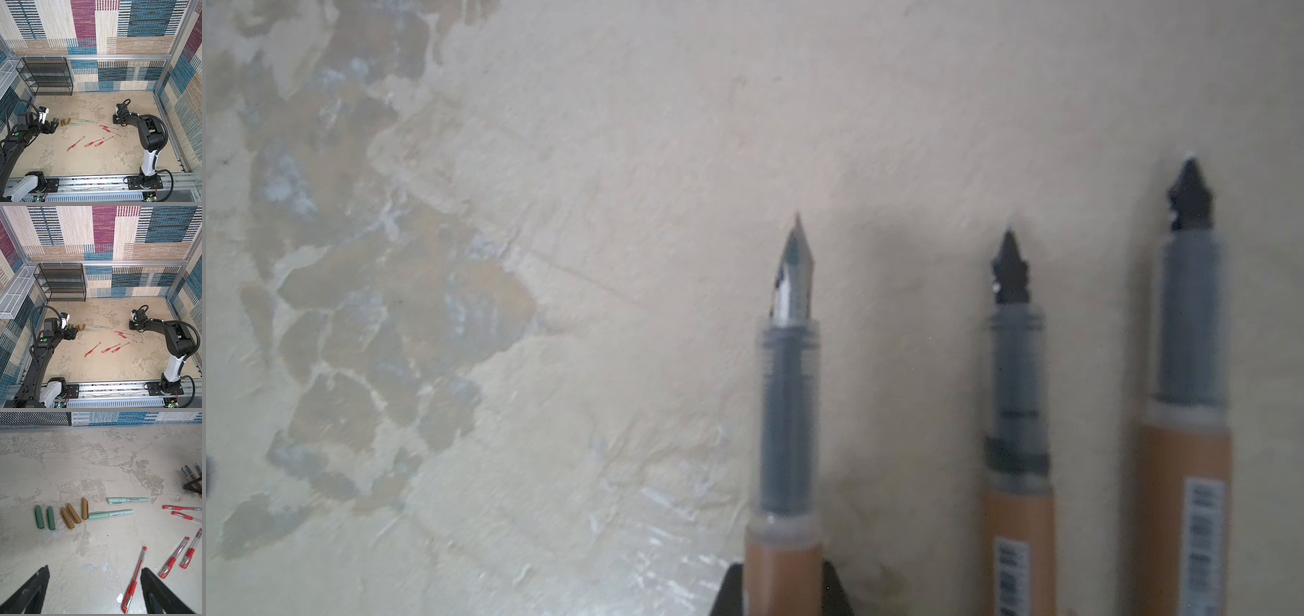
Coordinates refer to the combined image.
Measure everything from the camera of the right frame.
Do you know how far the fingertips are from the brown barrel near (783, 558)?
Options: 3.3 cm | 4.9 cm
3.3 cm
